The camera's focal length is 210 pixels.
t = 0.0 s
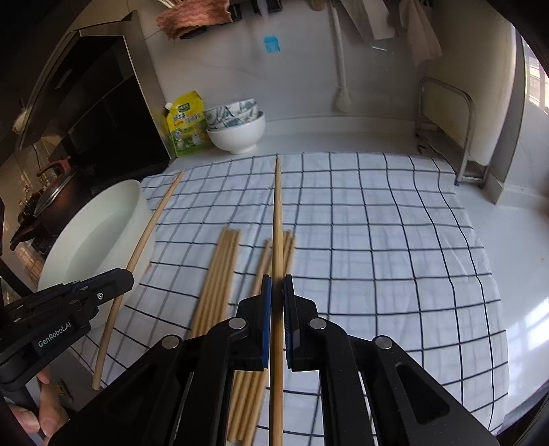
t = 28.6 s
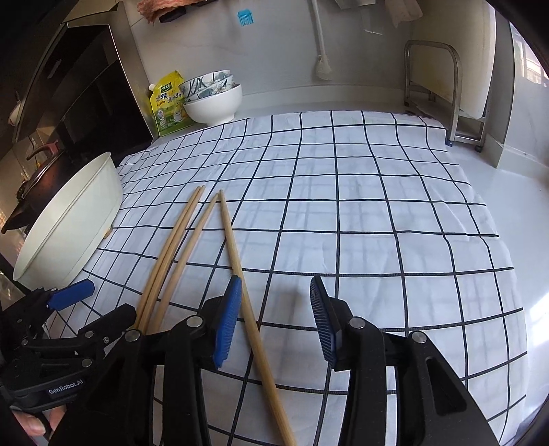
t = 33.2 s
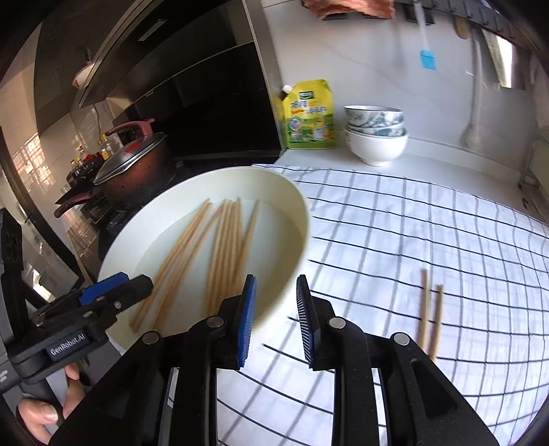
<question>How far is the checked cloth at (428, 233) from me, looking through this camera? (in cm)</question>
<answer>24.5</answer>
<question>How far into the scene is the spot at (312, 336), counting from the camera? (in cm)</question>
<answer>7.3</answer>
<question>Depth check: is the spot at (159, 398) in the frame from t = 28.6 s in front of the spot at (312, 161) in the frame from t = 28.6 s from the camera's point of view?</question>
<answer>Yes.</answer>
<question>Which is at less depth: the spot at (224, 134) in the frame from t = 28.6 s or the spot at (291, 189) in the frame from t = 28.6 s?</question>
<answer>spot at (291, 189) in the frame from t = 28.6 s</answer>
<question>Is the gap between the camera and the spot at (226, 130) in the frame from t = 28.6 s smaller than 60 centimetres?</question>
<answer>Yes.</answer>
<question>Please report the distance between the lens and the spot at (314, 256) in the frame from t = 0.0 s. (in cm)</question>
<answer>23.5</answer>
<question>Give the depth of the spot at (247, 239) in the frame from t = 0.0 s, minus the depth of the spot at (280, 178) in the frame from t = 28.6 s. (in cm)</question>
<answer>4.4</answer>
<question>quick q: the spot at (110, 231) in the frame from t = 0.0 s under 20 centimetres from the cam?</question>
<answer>No.</answer>
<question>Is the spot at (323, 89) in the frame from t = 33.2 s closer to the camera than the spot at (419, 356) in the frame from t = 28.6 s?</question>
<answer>No.</answer>
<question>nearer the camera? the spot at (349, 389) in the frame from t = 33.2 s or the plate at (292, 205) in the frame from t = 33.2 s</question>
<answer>spot at (349, 389) in the frame from t = 33.2 s</answer>
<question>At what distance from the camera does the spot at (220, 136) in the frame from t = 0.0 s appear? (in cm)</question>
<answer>39.9</answer>
